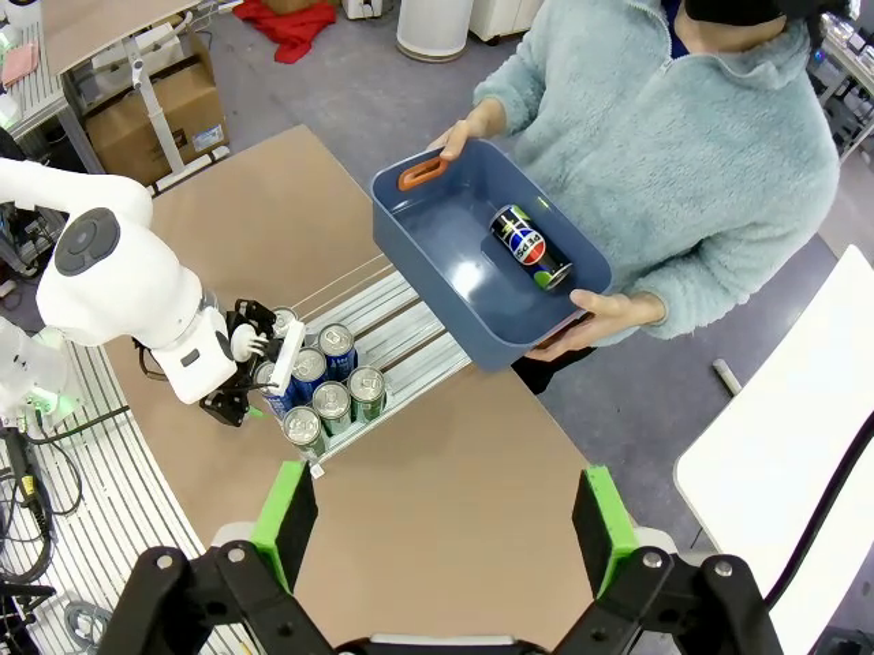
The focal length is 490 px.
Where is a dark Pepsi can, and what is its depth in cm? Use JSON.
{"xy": [548, 266], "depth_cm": 67.2}
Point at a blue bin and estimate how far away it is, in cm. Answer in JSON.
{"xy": [432, 232], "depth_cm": 70.9}
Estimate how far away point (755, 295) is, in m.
2.136
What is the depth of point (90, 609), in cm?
67.6
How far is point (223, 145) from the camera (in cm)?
201.6
